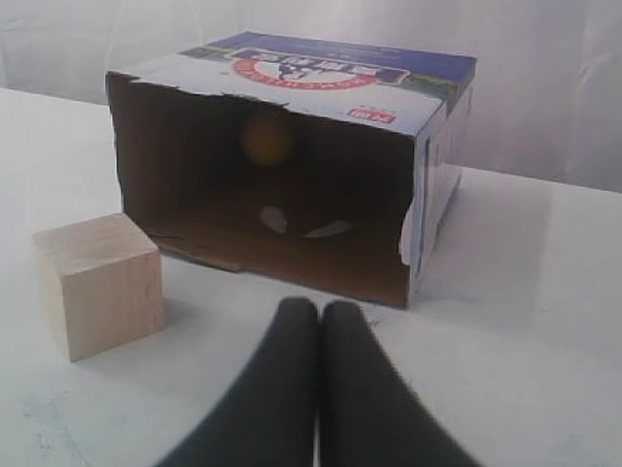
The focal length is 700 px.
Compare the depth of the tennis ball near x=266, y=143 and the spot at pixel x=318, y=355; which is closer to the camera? spot at pixel x=318, y=355
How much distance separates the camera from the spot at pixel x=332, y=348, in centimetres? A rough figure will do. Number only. 10
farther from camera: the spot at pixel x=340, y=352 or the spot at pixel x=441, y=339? spot at pixel x=441, y=339
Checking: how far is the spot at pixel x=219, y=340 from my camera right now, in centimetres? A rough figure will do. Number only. 46
